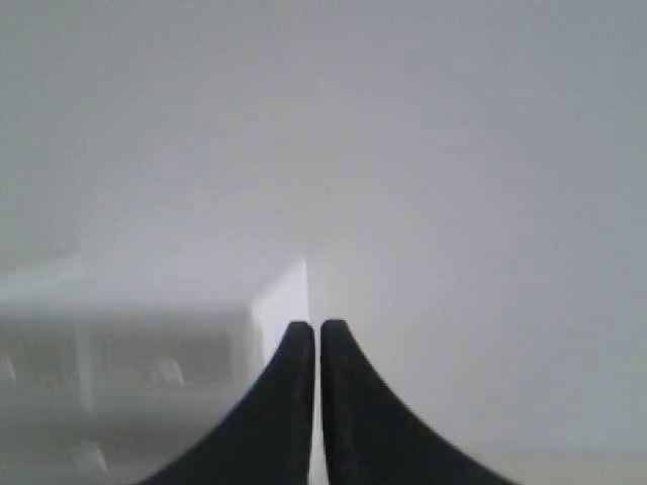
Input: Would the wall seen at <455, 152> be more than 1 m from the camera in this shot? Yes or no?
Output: No
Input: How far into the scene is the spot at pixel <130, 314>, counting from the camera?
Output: 50.6 cm or so.
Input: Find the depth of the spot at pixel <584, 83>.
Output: About 61.3 cm.
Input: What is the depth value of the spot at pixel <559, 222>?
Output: 63.6 cm or so.
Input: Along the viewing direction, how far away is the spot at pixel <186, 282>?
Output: The spot at pixel <186, 282> sits about 68.3 cm away.
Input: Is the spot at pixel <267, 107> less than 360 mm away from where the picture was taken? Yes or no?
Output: No
